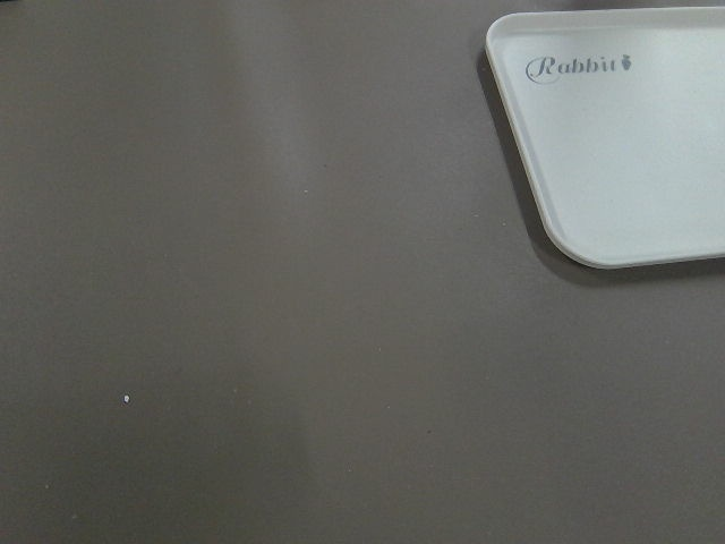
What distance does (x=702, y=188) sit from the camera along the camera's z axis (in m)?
0.353

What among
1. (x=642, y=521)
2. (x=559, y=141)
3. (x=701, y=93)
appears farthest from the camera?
(x=701, y=93)

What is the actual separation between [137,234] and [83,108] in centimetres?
11.2

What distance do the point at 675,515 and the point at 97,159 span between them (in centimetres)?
38.7

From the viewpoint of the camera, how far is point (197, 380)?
0.278 meters

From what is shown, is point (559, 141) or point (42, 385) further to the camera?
point (559, 141)

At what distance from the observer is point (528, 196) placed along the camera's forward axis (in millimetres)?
344

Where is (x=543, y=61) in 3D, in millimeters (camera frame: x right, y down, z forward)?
(137, -162, 400)

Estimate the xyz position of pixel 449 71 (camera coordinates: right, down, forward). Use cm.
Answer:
(6.4, -15.1, 39.1)

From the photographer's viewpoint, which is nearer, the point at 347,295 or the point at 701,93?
the point at 347,295

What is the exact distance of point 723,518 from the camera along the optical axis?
0.261 m

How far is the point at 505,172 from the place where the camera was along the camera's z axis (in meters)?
0.351

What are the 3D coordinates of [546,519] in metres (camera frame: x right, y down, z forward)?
(0.089, 0.119, 0.257)

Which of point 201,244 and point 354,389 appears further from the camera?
point 201,244

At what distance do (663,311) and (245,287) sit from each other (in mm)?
246

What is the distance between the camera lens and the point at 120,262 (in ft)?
1.005

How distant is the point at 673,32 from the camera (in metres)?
0.424

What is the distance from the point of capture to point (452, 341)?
0.969 feet

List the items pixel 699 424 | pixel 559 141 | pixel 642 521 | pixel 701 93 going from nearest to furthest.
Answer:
pixel 642 521
pixel 699 424
pixel 559 141
pixel 701 93

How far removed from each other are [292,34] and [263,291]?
0.706 feet

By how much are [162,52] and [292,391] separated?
0.887ft

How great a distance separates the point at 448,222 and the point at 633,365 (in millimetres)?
134

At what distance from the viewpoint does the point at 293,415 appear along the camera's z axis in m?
0.273
